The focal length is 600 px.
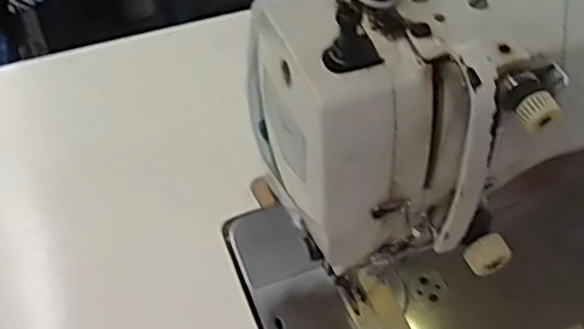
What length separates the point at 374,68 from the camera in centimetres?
22.4

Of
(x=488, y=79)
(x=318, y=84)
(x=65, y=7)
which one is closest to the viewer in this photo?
(x=488, y=79)

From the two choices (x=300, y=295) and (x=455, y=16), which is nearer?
(x=455, y=16)

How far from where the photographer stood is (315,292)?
1.321 ft

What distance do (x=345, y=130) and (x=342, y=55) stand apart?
2.7 cm

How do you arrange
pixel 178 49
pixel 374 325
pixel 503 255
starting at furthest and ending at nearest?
1. pixel 178 49
2. pixel 374 325
3. pixel 503 255

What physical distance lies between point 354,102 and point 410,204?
63 mm

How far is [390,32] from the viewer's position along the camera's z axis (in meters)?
0.231

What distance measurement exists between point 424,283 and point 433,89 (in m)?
0.220

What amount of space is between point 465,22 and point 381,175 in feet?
0.219

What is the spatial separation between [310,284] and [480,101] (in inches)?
9.59

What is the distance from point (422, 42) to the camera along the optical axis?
22.5 centimetres

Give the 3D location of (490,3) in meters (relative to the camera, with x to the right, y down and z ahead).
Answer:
(0.079, -0.064, 0.243)

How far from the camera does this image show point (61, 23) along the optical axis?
1.779 m

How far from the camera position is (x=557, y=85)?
9.03 inches

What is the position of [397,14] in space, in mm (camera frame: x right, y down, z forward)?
(41, -57, 237)

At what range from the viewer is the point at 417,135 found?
23.6cm

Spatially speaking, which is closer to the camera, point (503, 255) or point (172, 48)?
point (503, 255)

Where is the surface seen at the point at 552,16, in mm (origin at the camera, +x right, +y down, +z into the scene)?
(101, -57, 235)

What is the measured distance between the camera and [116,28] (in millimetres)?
1818

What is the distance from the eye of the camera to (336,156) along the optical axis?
0.754 ft

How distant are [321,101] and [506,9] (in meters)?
0.084
